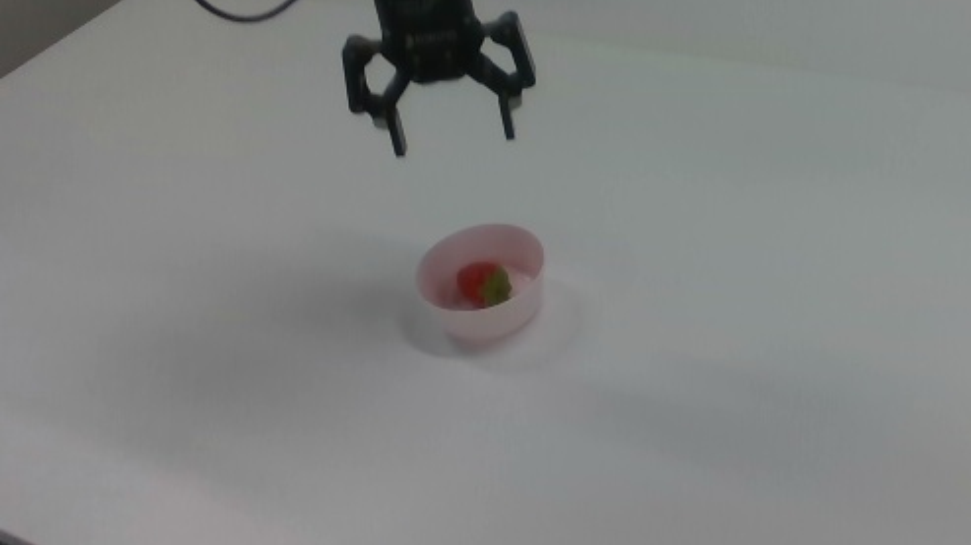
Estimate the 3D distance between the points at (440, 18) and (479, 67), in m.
0.057
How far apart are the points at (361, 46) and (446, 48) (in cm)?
7.1
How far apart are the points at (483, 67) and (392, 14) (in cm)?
8.6
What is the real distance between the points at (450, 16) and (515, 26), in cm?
5.6
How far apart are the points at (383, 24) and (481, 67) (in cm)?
8.4
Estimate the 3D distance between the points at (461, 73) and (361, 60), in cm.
8.0
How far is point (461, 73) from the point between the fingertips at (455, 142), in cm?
6.8
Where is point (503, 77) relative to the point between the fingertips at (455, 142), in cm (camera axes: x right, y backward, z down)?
4.1, 1.6, -5.4
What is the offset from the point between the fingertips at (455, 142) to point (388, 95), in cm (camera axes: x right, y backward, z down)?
-4.9, 3.3, -3.9
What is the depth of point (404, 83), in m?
0.956
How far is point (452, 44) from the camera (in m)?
0.947
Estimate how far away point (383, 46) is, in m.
0.949
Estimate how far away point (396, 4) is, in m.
0.909
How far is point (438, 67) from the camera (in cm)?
95.7
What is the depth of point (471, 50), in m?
0.953
